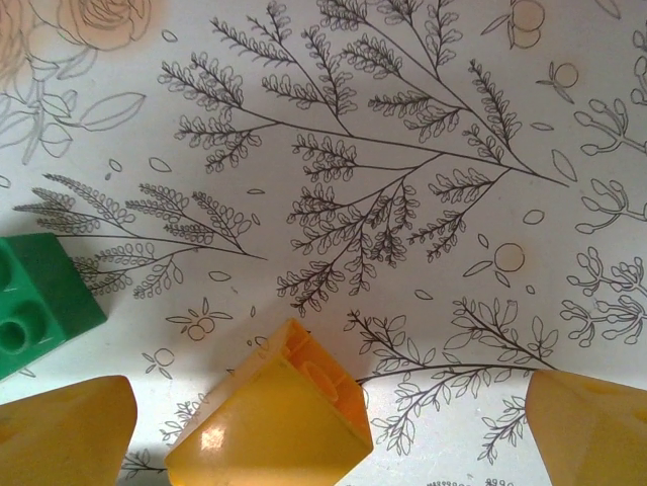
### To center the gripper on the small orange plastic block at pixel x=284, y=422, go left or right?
left

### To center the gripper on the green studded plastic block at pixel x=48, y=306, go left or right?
left

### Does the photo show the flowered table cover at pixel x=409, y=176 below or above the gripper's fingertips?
above

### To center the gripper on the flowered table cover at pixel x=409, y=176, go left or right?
right

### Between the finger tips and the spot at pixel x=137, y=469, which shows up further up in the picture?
the finger tips

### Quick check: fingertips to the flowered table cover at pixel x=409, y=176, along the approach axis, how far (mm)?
43 millimeters

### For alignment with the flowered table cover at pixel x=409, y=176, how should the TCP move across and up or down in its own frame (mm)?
24 millimeters to the right; 40 millimeters up

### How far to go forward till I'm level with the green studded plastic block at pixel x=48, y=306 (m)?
0.015 meters

